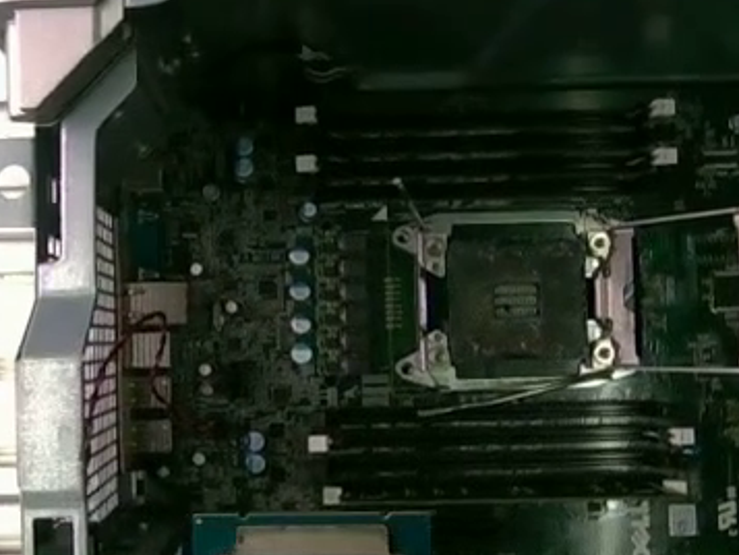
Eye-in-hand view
i need the depth for the point at 197,278
(Unit: centimeters) Answer in JSON.
=> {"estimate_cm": 34.5}
does the open socket at 512,295 sit further than 20 cm away from the lens
Answer in JSON.
=> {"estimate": true}
